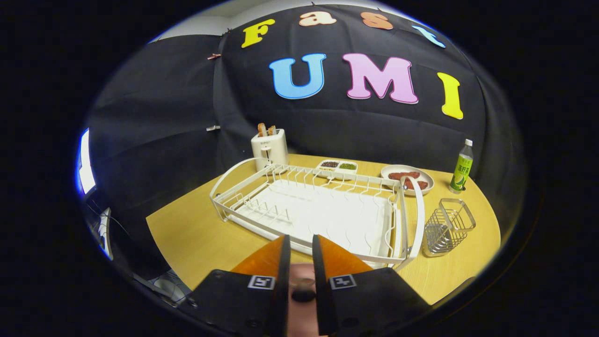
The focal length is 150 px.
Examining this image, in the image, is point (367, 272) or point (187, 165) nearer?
point (367, 272)

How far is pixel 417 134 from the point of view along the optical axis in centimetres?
56.1

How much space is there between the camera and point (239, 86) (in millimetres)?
737

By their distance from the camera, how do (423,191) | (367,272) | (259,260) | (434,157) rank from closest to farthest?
(367,272)
(259,260)
(423,191)
(434,157)

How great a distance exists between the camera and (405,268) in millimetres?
167

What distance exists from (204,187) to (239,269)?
0.602m

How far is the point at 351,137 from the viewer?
0.697m

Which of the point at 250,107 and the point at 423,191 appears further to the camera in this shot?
the point at 250,107

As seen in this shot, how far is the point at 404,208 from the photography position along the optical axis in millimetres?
245

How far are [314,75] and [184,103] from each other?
0.766 metres

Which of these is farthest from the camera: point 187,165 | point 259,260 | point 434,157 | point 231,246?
point 187,165

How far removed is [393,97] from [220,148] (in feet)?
3.515

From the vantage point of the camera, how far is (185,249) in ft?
0.740

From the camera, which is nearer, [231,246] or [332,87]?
[231,246]

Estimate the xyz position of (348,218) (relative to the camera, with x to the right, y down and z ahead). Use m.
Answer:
(0.102, 0.115, 0.326)

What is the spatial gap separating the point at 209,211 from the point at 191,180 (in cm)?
58.6

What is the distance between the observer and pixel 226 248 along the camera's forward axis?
0.255 m

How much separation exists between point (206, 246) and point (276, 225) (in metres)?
0.177

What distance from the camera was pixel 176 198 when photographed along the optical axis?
69.6 centimetres

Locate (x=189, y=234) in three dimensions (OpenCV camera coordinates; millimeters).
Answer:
(-291, 176, 280)

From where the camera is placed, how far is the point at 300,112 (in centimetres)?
71.9

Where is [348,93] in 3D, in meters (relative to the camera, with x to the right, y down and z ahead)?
(0.206, -0.428, 0.594)

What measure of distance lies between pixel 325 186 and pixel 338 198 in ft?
0.267
